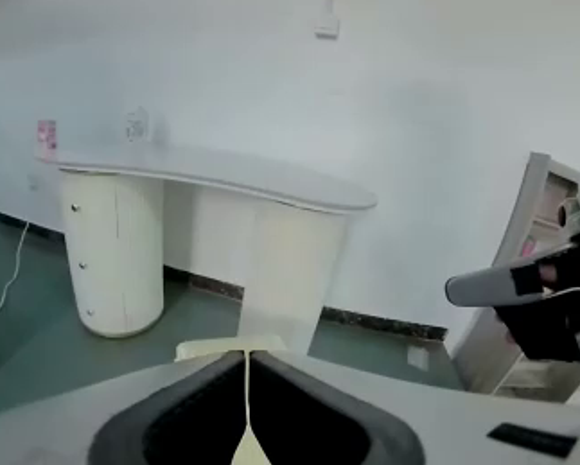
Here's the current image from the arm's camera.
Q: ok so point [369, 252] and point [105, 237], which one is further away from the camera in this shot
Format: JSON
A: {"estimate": "point [369, 252]"}
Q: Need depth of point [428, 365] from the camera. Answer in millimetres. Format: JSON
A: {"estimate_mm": 1207}
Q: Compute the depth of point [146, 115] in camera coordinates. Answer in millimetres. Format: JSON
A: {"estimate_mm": 947}
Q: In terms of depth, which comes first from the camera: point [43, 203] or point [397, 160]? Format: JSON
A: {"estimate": "point [397, 160]"}
